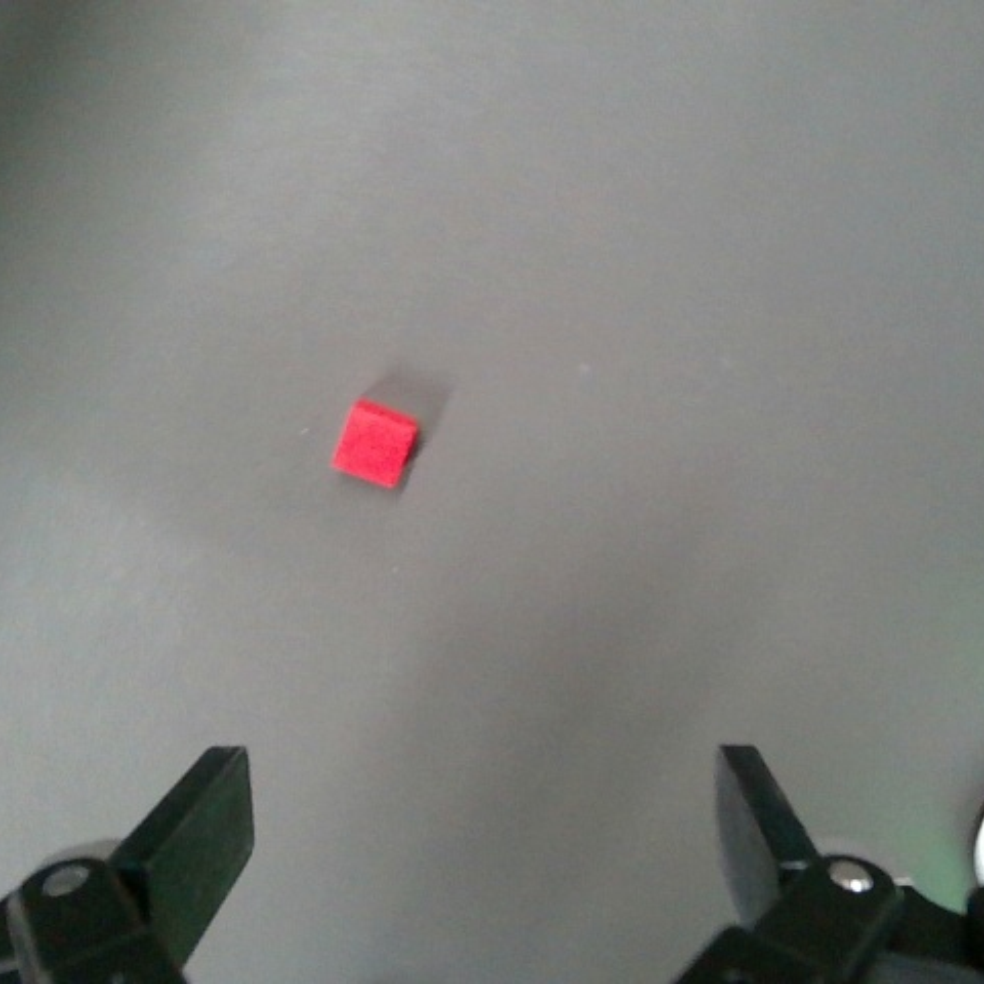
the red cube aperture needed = 1.5in.
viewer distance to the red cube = 17.3in.
